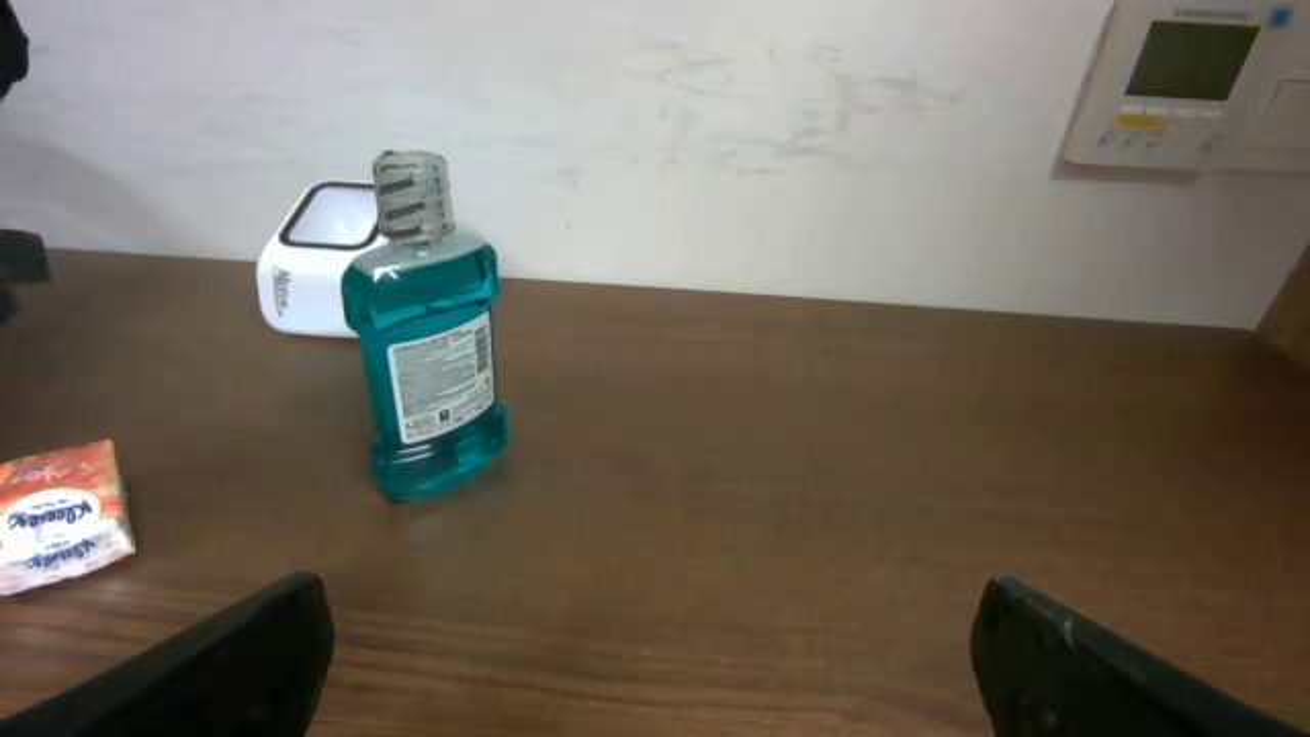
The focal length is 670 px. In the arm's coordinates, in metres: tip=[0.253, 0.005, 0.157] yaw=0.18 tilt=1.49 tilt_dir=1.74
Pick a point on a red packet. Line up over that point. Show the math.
Red packet: at (66, 533)
Going straight down, the gripper lands: below the image
Error right in the image ≈ -0.249 m
Error up in the image ≈ 0.148 m
Image right, in the arm's axes = (cos(yaw), sin(yaw)) = (cos(0.18), sin(0.18)) = (0.984, 0.179)
Image up, in the arm's axes = (-sin(yaw), cos(yaw)) = (-0.179, 0.984)
Move = error right × image right + error up × image up = -0.249 × (0.984, 0.179) + 0.148 × (-0.179, 0.984) = (-0.272, 0.101) m
Goal = tip + move = (0.253, 0.005) + (-0.272, 0.101) = (-0.019, 0.106) m
Length of the move = √((-0.272)² + 0.101²) = 0.290 m
Already lined up (within 0.02 m)? 0.290 ≥ 0.02, so no
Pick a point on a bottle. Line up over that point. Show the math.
Bottle: at (420, 285)
Going straight down, the gripper lands: below the image
Error right in the image ≈ -0.104 m
Error up in the image ≈ 0.218 m
Image right, in the arm's axes = (cos(yaw), sin(yaw)) = (cos(0.18), sin(0.18)) = (0.984, 0.179)
Image up, in the arm's axes = (-sin(yaw), cos(yaw)) = (-0.179, 0.984)
Move = error right × image right + error up × image up = -0.104 × (0.984, 0.179) + 0.218 × (-0.179, 0.984) = (-0.141, 0.196) m
Goal = tip + move = (0.253, 0.005) + (-0.141, 0.196) = (0.112, 0.201) m
Length of the move = √((-0.141)² + 0.196²) = 0.241 m
Already lined up (within 0.02 m)? 0.241 ≥ 0.02, so no
